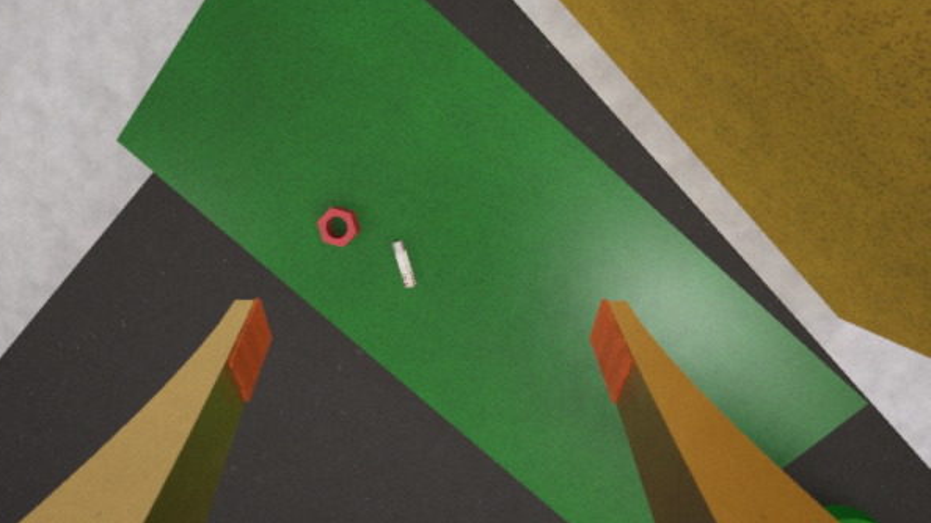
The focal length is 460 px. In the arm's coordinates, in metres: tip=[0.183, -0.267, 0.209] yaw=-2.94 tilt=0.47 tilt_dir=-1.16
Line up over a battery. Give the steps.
Battery: pixel (404, 263)
Where the gripper would land: (465, 207)
Offset right in the picture ≈ -0.054 m
Offset up in the picture ≈ -0.051 m
Picture right, in the arm's axes = (cos(yaw), sin(yaw)) = (cos(-2.94), sin(-2.94)) = (-0.980, -0.200)
Picture up, in the arm's axes = (-sin(yaw), cos(yaw)) = (0.200, -0.980)
Move = offset right × picture right + offset up × picture up = -0.054 × (-0.980, -0.200) + (-0.051) × (0.200, -0.980) = (0.043, 0.061) m
Goal = tip + move = (0.183, -0.267) + (0.043, 0.061) = (0.226, -0.206) m
Distance to move = √(0.043² + 0.061²) = 0.075 m
Already lined up (within 0.02 m)? 0.075 ≥ 0.02, so no
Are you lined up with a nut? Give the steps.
Nut: pixel (328, 231)
Where the gripper would land: (465, 207)
Offset right in the picture ≈ -0.124 m
Offset up in the picture ≈ -0.023 m
Picture right, in the arm's axes = (cos(yaw), sin(yaw)) = (cos(-2.94), sin(-2.94)) = (-0.980, -0.200)
Picture up, in the arm's axes = (-sin(yaw), cos(yaw)) = (0.200, -0.980)
Move = offset right × picture right + offset up × picture up = -0.124 × (-0.980, -0.200) + (-0.023) × (0.200, -0.980) = (0.117, 0.047) m
Goal = tip + move = (0.183, -0.267) + (0.117, 0.047) = (0.300, -0.220) m
Distance to move = √(0.117² + 0.047²) = 0.126 m
Lined up (within 0.02 m)? 0.126 ≥ 0.02, so no
